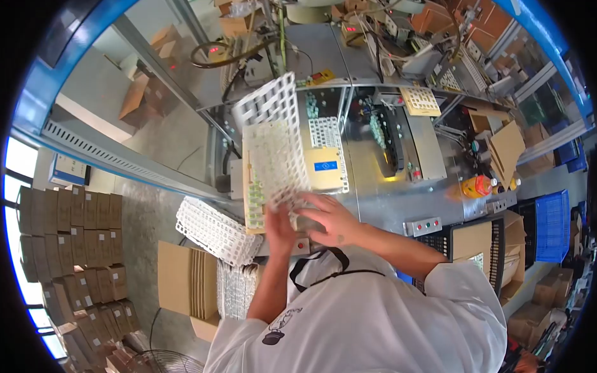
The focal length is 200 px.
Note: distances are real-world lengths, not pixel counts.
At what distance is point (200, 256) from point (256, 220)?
56.7 cm

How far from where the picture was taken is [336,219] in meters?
0.394

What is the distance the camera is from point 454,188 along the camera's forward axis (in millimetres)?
723

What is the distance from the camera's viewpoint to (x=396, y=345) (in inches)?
5.92

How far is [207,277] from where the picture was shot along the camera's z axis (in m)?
0.860

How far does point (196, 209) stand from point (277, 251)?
46.2cm

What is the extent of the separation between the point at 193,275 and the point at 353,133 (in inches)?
41.29

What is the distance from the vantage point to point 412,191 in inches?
29.24

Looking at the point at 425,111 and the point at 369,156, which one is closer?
the point at 425,111

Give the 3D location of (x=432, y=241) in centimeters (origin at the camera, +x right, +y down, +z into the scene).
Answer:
(66.8, 27.3, 77.8)

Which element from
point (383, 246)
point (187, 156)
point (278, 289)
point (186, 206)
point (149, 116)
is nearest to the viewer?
point (383, 246)

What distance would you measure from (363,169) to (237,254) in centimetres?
58.5

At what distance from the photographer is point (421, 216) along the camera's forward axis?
709 millimetres

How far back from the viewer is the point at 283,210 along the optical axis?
396mm

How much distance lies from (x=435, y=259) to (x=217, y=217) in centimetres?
69.2

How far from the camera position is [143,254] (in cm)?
139.9

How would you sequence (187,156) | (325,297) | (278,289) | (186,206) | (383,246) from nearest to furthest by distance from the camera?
(325,297)
(383,246)
(278,289)
(186,206)
(187,156)

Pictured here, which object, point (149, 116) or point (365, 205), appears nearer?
point (365, 205)

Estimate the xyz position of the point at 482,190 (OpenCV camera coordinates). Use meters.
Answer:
(0.794, 0.010, 0.559)

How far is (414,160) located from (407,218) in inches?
9.58

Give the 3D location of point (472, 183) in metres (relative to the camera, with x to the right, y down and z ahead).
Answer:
(0.777, -0.018, 0.617)

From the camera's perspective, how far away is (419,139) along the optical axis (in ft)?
2.211

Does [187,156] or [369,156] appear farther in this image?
[187,156]
